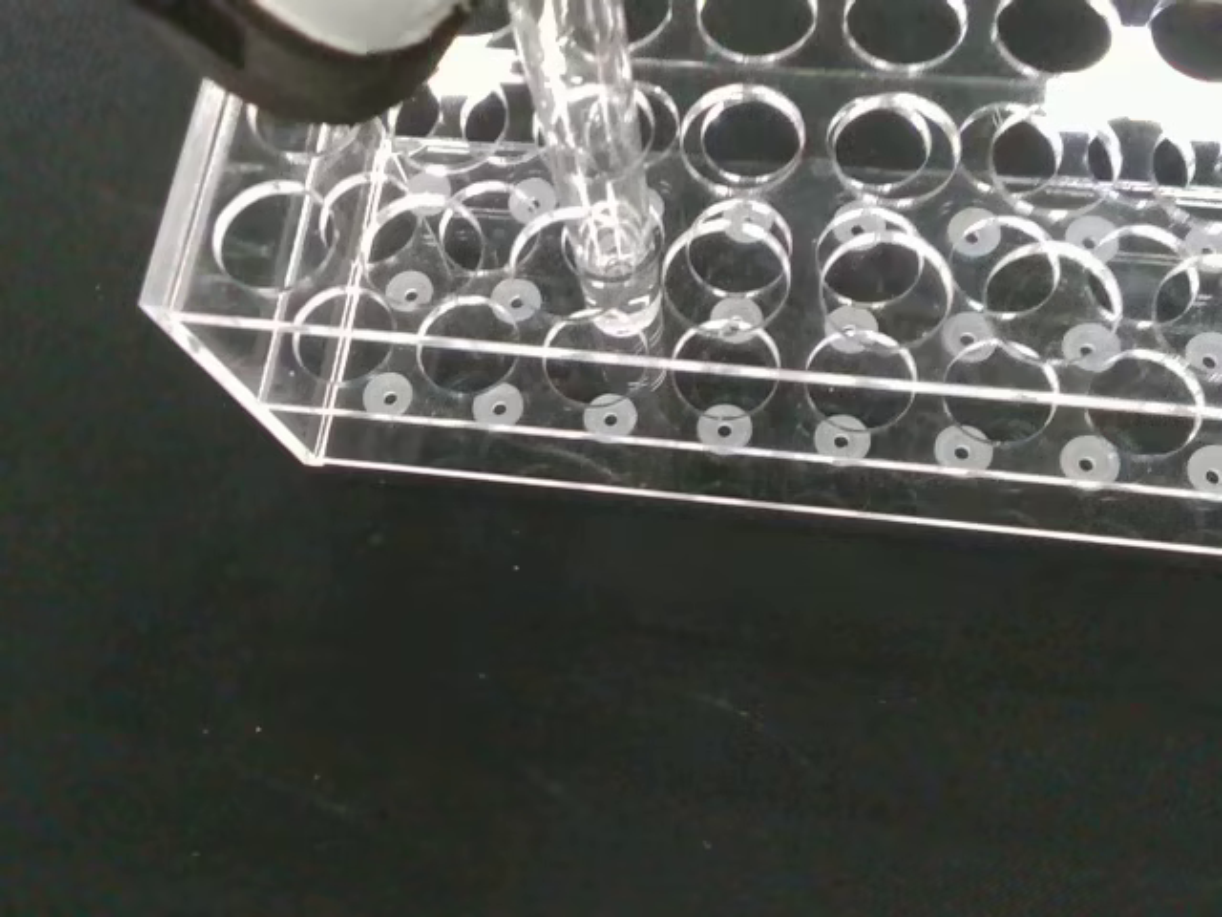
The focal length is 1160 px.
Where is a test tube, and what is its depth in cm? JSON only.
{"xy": [569, 39], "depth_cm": 16.8}
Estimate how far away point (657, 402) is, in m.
0.242
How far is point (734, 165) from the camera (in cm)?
20.7
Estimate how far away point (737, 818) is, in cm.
22.0
